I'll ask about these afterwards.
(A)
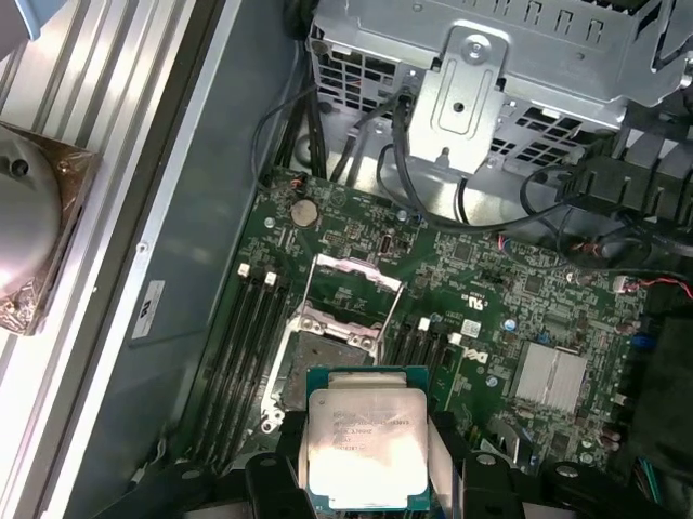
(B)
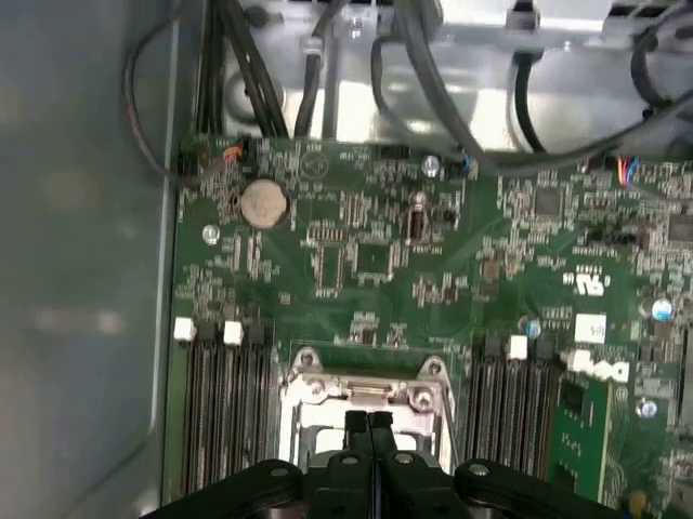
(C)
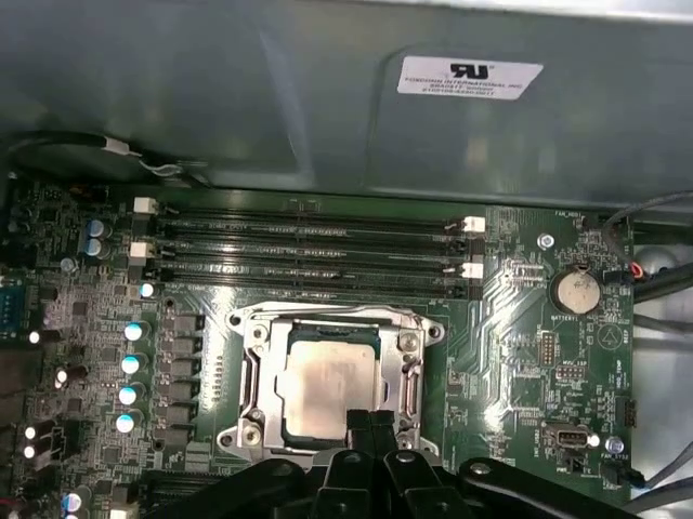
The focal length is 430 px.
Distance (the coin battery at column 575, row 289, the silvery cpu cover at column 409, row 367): 9cm
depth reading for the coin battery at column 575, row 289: 20cm
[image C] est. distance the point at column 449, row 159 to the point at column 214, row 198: 11cm
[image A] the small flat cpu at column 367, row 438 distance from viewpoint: 15cm
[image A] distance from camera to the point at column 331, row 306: 32cm
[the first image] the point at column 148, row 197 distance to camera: 18cm
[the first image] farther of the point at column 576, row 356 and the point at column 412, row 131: The point at column 576, row 356
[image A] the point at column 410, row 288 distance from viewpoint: 32cm
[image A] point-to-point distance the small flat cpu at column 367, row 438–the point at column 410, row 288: 18cm
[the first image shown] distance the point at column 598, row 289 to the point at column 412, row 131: 19cm
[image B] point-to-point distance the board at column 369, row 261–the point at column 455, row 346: 5cm
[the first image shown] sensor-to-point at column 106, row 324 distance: 18cm
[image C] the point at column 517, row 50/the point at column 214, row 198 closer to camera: The point at column 517, row 50
